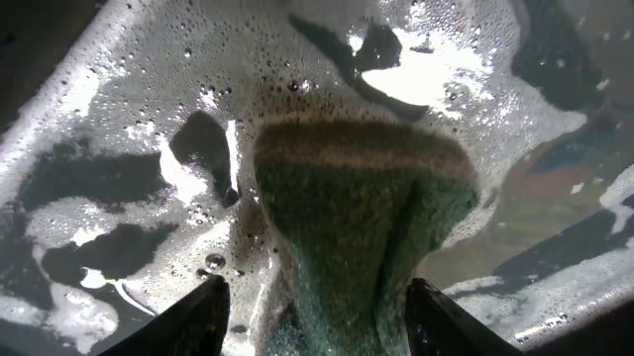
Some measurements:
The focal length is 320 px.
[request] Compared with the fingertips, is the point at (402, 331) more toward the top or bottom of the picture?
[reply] Bottom.
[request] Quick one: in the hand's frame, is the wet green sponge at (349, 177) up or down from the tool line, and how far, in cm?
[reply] Up: 3.5 cm.
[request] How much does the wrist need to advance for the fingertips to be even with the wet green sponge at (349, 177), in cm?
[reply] 0.6 cm.
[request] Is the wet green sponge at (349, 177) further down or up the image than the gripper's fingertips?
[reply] Up.
